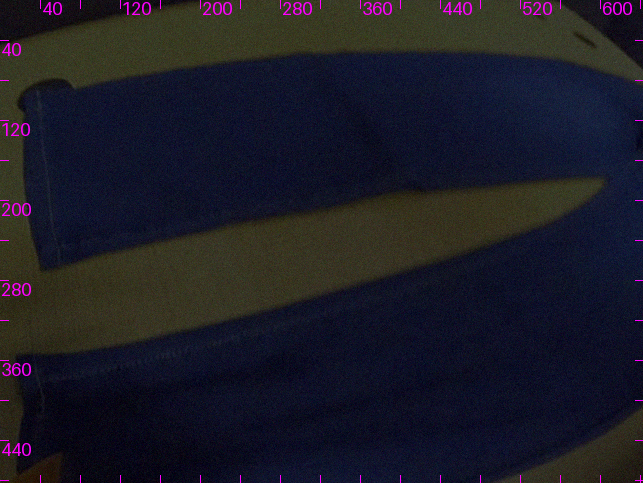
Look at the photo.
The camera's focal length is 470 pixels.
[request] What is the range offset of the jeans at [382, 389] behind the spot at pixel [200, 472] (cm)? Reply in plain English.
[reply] About 4.9 cm.
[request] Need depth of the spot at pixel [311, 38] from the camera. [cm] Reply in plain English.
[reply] That's 44.5 cm.
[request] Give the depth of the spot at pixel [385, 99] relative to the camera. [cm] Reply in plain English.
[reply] Maybe 38.0 cm.
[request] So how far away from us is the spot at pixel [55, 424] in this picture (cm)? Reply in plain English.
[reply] Roughly 18.4 cm from the viewpoint.
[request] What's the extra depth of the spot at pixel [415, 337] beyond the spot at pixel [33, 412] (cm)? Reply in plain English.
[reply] The spot at pixel [415, 337] sits 7.3 cm further back.
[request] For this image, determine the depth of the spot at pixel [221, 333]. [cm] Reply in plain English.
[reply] Its depth is about 23.5 cm.
